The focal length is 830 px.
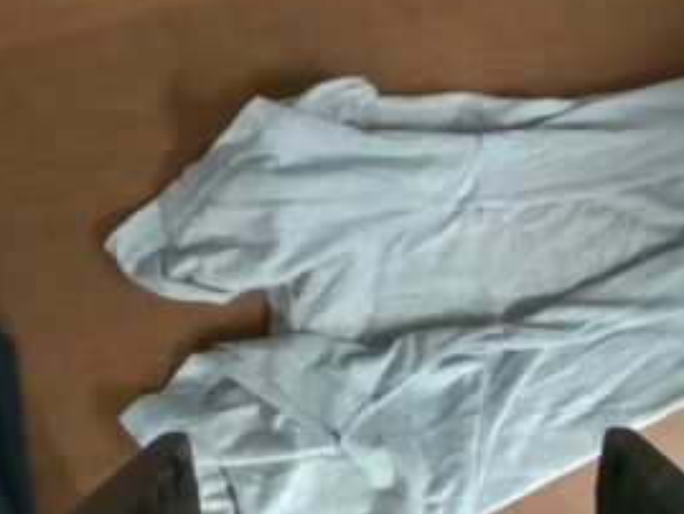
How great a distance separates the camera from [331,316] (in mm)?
474

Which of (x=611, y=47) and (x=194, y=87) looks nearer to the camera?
(x=194, y=87)

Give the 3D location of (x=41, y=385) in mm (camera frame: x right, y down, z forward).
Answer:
(-159, 68, 462)

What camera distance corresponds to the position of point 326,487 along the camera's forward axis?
1.497 ft

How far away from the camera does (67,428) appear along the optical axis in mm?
460

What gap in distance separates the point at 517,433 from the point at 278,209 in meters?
0.192

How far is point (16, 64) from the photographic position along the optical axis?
0.479m

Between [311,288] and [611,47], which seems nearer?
[311,288]

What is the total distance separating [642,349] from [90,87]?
1.200 feet

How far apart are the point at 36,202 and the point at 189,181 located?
85mm

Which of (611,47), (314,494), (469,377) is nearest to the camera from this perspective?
(314,494)

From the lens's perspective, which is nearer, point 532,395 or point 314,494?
point 314,494

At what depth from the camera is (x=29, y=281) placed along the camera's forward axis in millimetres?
467

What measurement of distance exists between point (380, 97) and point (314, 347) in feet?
0.506

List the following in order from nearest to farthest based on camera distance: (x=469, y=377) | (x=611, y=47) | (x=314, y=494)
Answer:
(x=314, y=494), (x=469, y=377), (x=611, y=47)

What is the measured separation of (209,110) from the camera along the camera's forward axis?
48.9 cm

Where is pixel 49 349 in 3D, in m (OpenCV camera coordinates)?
(-0.157, 0.049, 0.464)

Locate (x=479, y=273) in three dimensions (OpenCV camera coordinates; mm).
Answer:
(83, 9, 495)

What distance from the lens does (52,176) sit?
0.474 meters

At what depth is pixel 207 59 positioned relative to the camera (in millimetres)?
492

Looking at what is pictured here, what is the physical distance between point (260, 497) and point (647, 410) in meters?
0.234

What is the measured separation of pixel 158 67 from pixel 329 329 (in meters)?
0.183

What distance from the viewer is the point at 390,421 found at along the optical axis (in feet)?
1.537
